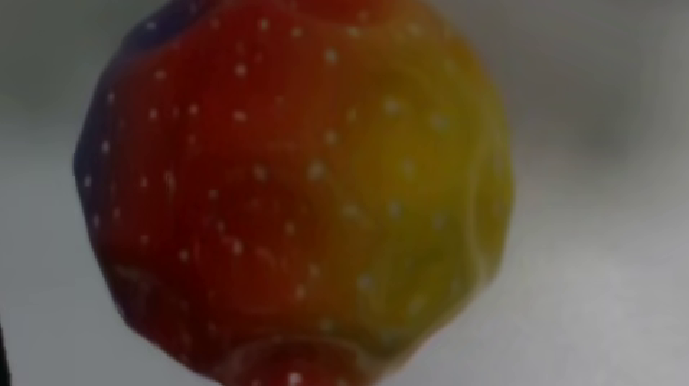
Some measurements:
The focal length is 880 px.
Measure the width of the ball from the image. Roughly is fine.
59 mm

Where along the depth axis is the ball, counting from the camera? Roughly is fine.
105 mm

